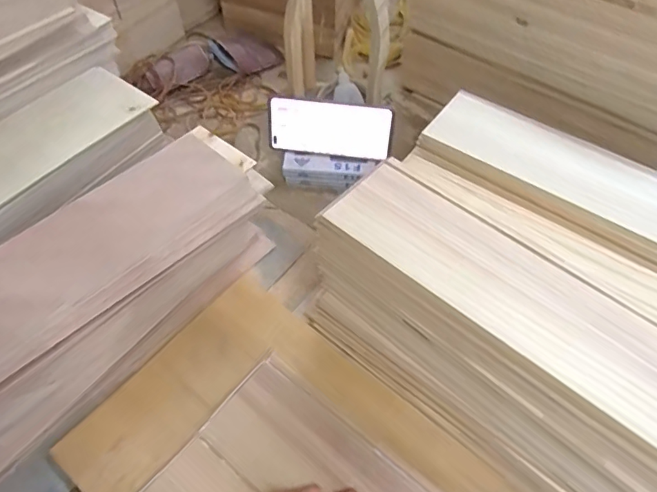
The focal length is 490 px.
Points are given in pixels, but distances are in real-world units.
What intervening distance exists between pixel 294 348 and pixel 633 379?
32.1 centimetres

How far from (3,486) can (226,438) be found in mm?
203

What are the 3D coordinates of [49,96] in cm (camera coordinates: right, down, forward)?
(-30.4, -16.3, 53.7)

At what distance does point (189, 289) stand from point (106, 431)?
0.517ft

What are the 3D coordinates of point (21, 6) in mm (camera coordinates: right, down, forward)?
(-283, -222, 457)

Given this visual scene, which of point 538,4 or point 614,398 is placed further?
point 538,4

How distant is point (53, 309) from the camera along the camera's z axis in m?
0.407

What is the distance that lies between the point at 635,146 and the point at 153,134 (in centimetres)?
58.3

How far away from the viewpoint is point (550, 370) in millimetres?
346

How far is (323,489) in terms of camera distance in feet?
1.462

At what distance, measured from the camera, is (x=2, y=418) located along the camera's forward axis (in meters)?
0.428

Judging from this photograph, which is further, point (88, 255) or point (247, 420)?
point (247, 420)

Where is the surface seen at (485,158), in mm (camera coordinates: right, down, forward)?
(173, -96, 532)

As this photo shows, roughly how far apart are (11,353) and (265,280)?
0.270m

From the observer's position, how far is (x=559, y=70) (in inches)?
23.59

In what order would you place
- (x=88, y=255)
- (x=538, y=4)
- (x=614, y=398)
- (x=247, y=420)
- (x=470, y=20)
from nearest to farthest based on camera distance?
1. (x=614, y=398)
2. (x=88, y=255)
3. (x=247, y=420)
4. (x=538, y=4)
5. (x=470, y=20)

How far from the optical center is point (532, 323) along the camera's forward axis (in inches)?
13.91

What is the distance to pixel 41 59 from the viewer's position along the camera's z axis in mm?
503

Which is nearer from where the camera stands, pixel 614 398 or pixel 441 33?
pixel 614 398

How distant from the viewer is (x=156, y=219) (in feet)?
1.508

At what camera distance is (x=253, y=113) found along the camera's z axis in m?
0.766

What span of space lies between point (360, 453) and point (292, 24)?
46.5 cm

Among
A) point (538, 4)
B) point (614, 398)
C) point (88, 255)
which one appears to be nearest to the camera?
point (614, 398)
